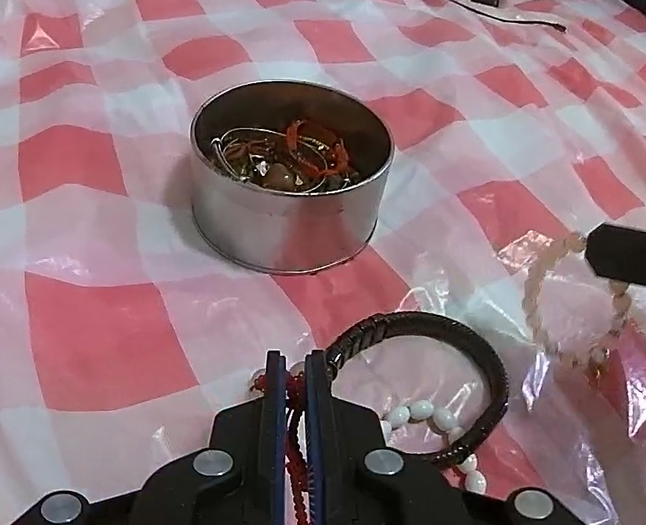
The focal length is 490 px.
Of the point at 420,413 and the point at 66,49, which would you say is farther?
the point at 66,49

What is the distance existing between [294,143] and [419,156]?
0.081m

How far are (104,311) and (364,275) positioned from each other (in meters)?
0.122

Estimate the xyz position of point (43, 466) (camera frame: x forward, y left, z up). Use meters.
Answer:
(0.116, 0.080, -0.060)

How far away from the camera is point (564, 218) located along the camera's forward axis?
26.8cm

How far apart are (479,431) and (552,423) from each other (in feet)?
0.134

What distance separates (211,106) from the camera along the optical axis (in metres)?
0.238

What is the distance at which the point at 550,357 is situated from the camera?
21.4 centimetres

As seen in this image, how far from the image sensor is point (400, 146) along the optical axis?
300 mm

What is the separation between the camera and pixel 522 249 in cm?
25.0

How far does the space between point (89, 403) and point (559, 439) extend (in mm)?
187

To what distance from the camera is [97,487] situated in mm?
121

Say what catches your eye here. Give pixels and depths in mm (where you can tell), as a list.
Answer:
- red knotted cord (301, 479)
- dark braided leather bracelet (457, 352)
- round metal tin (290, 202): 199 mm

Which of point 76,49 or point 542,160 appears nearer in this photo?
point 542,160

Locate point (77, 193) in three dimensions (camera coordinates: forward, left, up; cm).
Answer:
(20.1, 11.2, 3.1)

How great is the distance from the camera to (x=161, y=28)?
13.99 inches

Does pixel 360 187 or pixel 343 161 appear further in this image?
pixel 343 161

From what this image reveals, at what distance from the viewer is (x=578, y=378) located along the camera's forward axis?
20.7 cm
